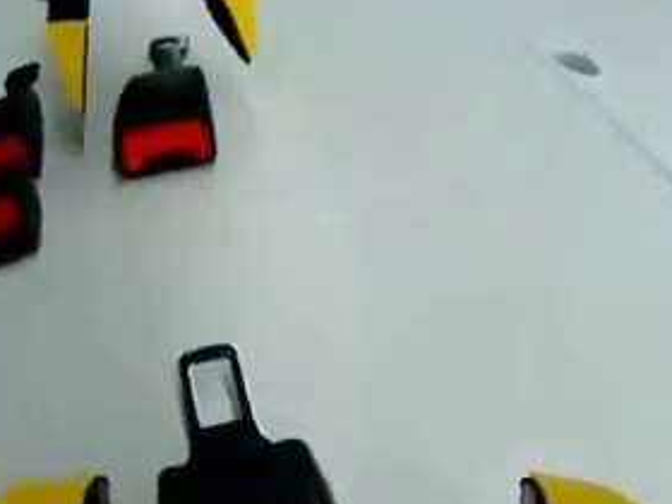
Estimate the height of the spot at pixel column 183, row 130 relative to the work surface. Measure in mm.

approx. 25mm

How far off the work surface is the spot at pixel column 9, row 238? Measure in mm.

approx. 18mm

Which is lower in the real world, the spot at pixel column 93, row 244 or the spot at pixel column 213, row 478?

the spot at pixel column 93, row 244

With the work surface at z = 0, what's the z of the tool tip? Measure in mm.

approx. 24mm

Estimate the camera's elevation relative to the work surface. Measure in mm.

approx. 160mm

